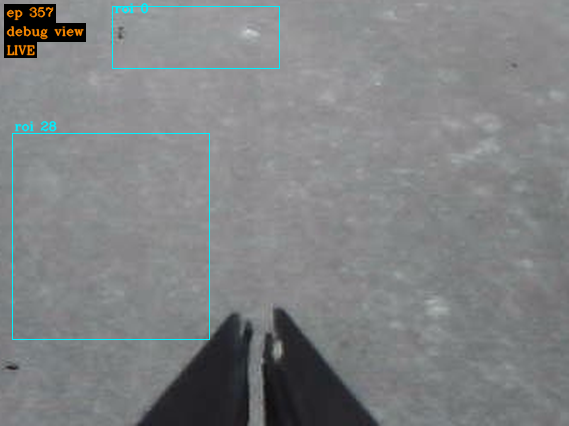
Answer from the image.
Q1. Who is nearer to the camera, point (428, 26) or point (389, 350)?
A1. Point (389, 350).

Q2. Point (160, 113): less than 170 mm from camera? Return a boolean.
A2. False

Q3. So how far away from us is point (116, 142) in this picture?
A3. Approx. 359 mm.

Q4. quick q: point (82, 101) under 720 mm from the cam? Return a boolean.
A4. True

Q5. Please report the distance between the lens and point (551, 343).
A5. Approx. 291 mm.

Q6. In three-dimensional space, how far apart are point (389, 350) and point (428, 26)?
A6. Approx. 289 mm.

